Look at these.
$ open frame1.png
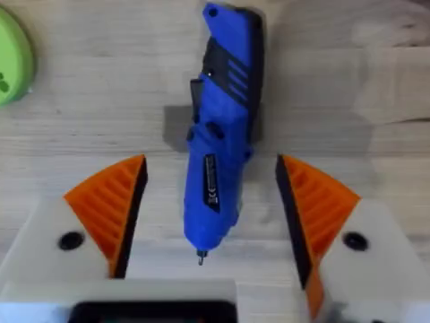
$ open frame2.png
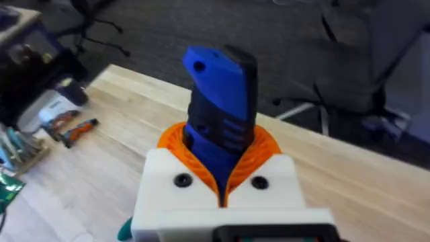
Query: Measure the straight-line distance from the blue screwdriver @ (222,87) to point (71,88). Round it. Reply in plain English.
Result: I'd say 35 inches.
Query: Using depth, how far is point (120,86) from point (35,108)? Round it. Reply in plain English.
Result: Looks like 17 inches.
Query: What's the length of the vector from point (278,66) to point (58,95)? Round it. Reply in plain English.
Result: Estimated: 64 inches.
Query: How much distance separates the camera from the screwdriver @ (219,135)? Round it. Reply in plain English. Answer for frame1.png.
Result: Around 10 inches.
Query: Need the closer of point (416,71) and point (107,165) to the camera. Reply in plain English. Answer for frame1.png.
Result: I'd say point (416,71).
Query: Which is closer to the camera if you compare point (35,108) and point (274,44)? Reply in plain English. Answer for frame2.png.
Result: Going with point (35,108).
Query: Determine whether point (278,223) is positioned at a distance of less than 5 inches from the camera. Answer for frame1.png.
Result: No.
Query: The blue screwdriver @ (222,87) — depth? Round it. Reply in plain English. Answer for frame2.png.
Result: 6 inches.
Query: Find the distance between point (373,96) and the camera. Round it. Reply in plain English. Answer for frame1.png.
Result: 11 inches, roughly.
